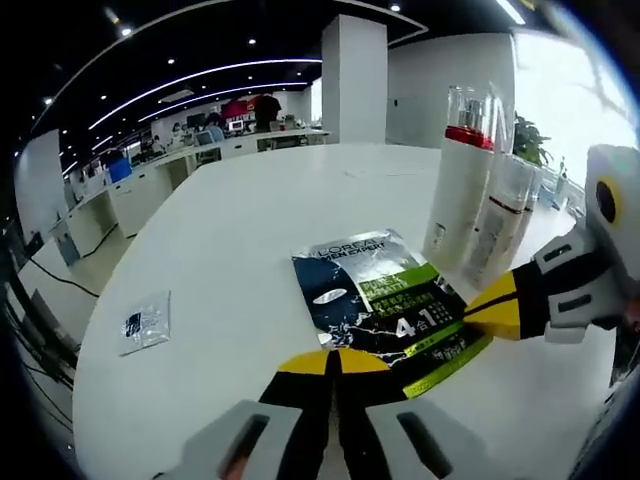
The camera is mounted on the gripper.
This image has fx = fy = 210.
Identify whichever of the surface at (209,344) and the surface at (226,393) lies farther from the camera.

the surface at (209,344)

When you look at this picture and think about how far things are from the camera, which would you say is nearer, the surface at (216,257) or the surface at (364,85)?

the surface at (216,257)

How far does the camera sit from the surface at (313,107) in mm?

4290 mm

